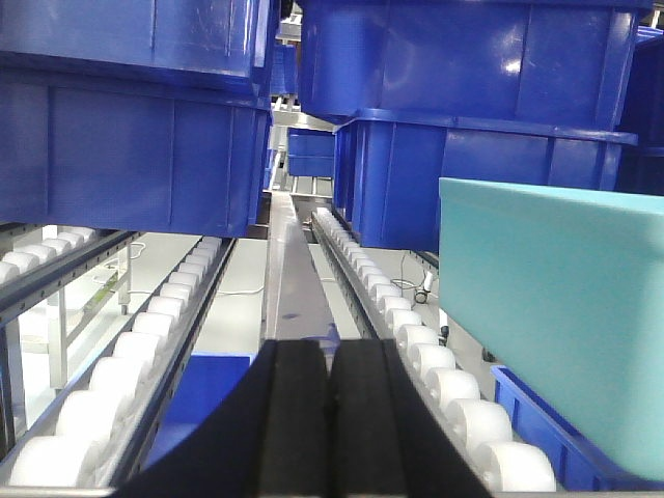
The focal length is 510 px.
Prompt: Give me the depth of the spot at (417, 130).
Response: About 61.8 cm

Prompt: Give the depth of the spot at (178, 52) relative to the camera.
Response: About 49.5 cm

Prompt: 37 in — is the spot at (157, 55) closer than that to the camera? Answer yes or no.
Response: Yes

